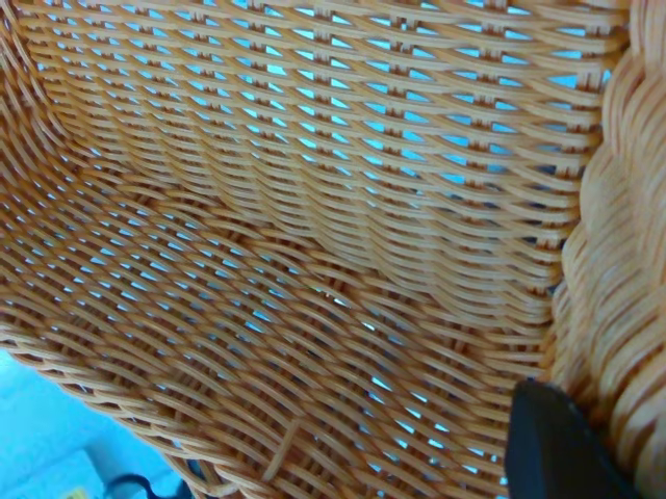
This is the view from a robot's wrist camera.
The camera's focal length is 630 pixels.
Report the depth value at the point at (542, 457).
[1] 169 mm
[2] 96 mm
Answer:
[2] 96 mm
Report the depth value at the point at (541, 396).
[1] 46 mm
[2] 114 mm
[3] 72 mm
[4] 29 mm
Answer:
[2] 114 mm
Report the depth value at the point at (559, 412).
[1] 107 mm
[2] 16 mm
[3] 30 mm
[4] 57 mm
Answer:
[1] 107 mm
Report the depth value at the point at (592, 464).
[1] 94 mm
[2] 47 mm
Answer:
[1] 94 mm
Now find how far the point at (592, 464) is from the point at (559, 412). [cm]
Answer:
1.4 cm
